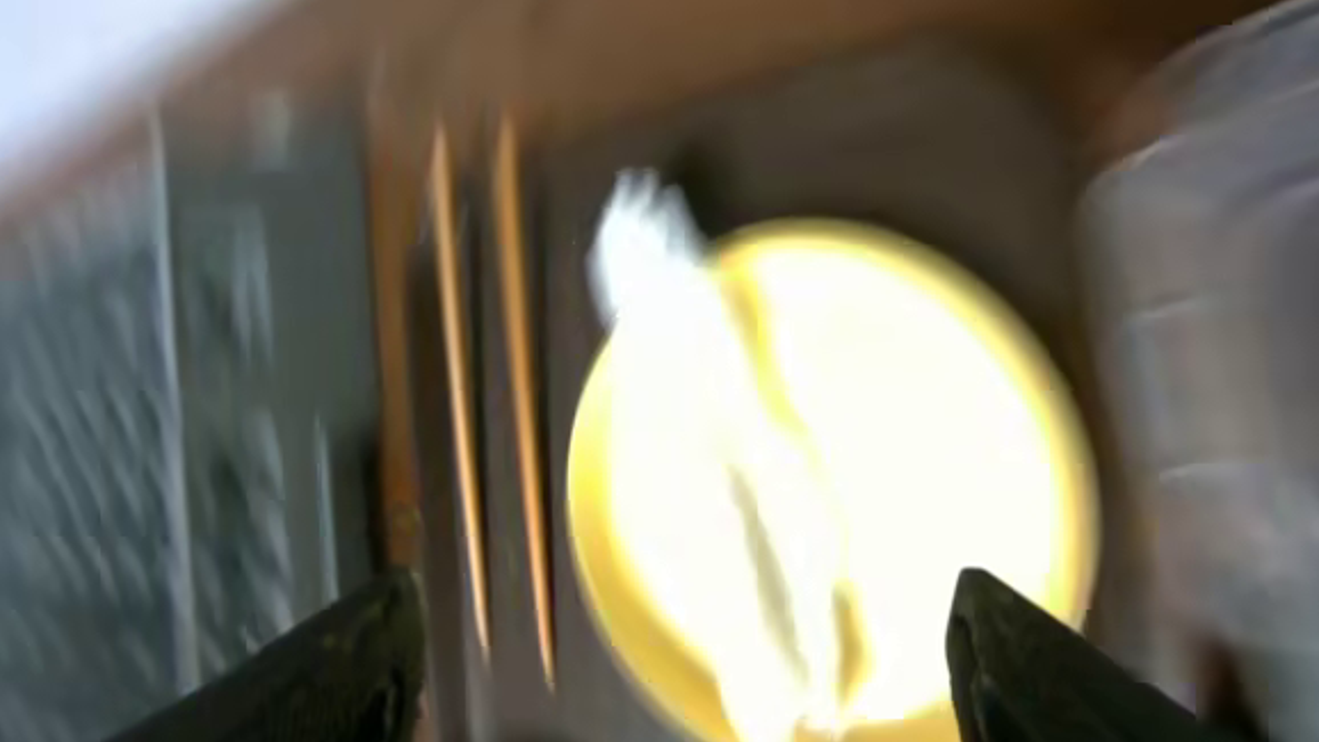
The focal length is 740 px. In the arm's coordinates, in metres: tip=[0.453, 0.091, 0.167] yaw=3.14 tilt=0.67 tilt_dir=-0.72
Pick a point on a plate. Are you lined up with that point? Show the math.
Plate: pixel (936, 455)
Spot straight below the gripper: (948, 465)
Offset right in the picture ≈ -0.003 m
Offset up in the picture ≈ 0.003 m
Picture right, in the arm's axes = (cos(yaw), sin(yaw)) = (cos(3.14), sin(3.14)) = (-1.000, 0.002)
Picture up, in the arm's axes = (-sin(yaw), cos(yaw)) = (-0.002, -1.000)
Move = offset right × picture right + offset up × picture up = -0.003 × (-1.000, 0.002) + 0.003 × (-0.002, -1.000) = (0.003, -0.003) m
Goal = tip + move = (0.453, 0.091) + (0.003, -0.003) = (0.456, 0.088) m
Length of the move = √(0.003² + (-0.003)²) = 0.004 m
Lined up (within 0.02 m)? 0.004 < 0.02, so yes
